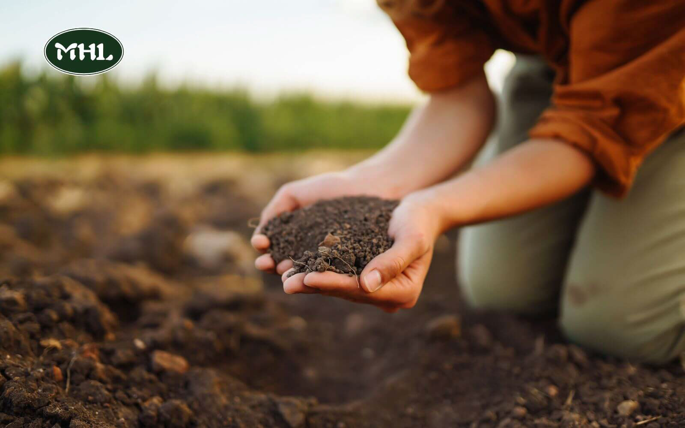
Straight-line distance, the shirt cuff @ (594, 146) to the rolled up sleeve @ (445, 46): 20.5 centimetres.
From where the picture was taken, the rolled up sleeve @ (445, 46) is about 76.3 centimetres away.
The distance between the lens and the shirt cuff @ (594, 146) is 67.6 centimetres.
